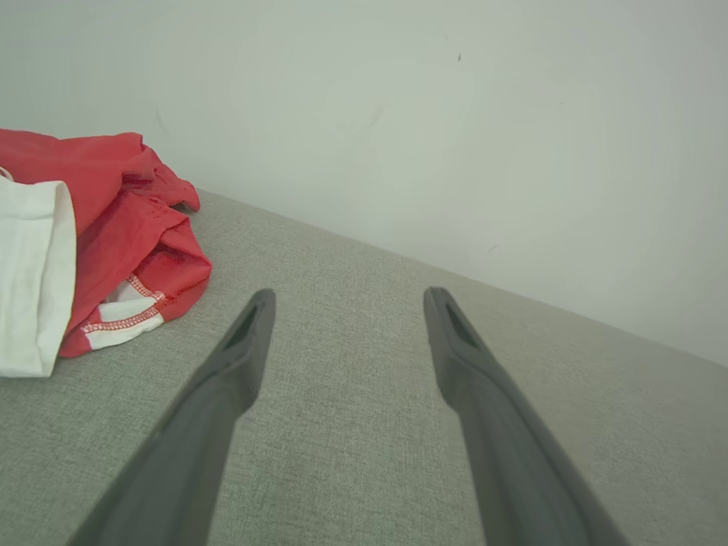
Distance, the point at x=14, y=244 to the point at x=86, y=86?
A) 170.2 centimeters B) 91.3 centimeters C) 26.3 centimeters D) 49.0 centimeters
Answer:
D
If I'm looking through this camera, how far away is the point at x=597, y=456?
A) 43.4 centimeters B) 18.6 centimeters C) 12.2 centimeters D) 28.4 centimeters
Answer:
D
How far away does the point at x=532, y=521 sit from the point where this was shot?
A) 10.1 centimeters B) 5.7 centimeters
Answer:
B
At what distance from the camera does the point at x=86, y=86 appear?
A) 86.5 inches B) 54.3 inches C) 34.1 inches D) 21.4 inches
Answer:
D
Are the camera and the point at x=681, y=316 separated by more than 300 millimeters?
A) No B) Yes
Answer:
B
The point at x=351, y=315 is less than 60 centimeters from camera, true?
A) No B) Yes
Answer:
B
